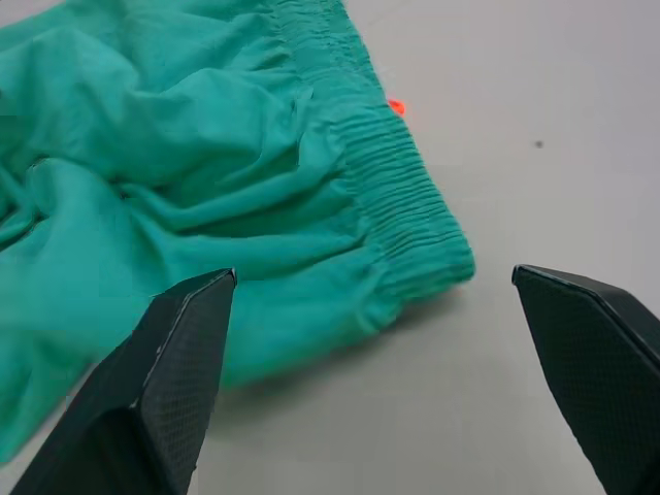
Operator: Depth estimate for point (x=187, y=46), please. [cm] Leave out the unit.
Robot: 17.3
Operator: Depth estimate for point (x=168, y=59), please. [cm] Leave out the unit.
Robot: 17.0
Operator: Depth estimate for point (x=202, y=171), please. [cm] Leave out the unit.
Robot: 14.1
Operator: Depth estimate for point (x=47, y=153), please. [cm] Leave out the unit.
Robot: 15.6
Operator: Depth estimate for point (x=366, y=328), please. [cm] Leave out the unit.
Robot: 13.1
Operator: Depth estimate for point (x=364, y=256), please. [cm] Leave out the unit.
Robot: 13.4
